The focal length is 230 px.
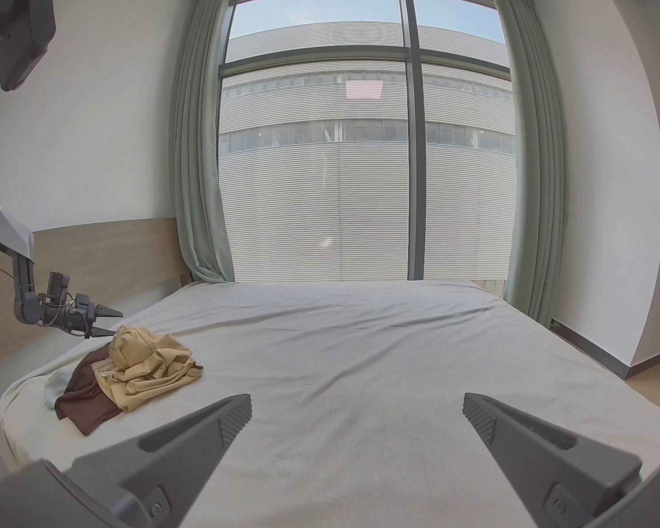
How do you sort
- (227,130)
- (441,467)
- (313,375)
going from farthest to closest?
(227,130), (313,375), (441,467)

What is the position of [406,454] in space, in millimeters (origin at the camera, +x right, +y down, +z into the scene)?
(124, 326, 298)

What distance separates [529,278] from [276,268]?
181.6 centimetres

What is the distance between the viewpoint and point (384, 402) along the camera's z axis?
43.5 cm

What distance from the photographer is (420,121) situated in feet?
4.176

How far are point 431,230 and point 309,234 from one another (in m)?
0.833

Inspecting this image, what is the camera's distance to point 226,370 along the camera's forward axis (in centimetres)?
58.1

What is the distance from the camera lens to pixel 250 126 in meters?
1.497

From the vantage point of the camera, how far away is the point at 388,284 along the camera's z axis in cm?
135.9

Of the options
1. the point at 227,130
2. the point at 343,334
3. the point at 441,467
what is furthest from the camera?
the point at 227,130

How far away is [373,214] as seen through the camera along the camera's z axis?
5.051ft

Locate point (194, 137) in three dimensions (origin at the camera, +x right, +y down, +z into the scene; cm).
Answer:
(-92.8, -85.9, 134.3)

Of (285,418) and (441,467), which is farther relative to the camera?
(285,418)

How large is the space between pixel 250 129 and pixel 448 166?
139.2 centimetres

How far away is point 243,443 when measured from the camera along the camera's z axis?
0.350m

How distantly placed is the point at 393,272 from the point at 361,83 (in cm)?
139.9

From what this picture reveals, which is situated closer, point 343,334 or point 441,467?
point 441,467

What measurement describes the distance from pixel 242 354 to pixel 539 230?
1.848 meters

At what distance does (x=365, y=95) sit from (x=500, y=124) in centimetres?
98.4

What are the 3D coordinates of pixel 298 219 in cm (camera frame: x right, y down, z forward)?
(-22.4, -30.6, 158.8)

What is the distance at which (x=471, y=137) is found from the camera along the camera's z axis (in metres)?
1.274

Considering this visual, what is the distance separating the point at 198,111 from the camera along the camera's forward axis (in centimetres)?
131.7
